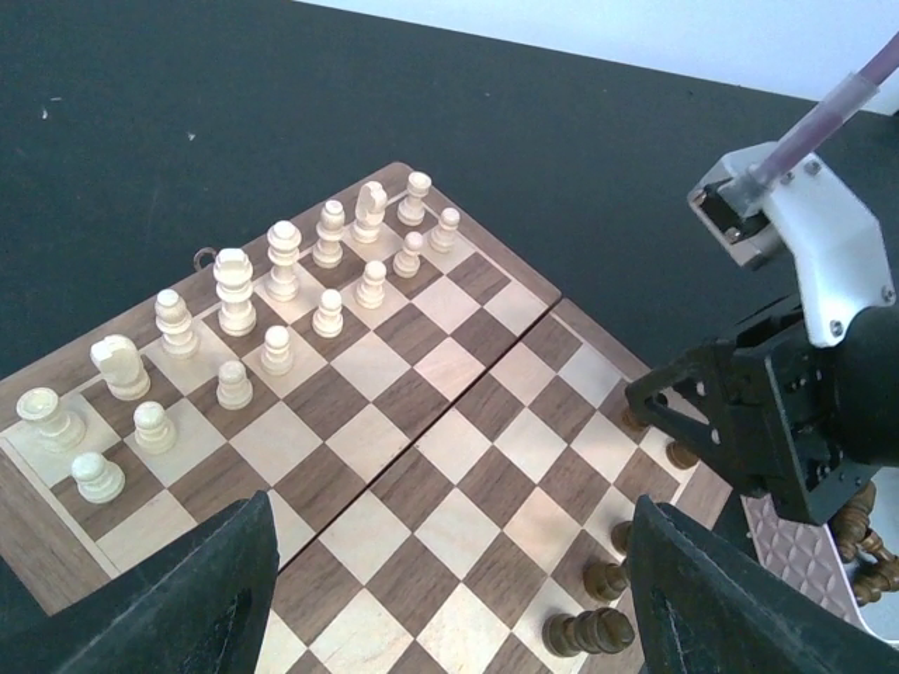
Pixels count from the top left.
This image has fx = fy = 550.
Moving forward 20cm along where it's aimed, does the hand stay short of the board located at [323, 427]?
Answer: no
The board located at [323, 427] on the left side of the tool?
Answer: yes
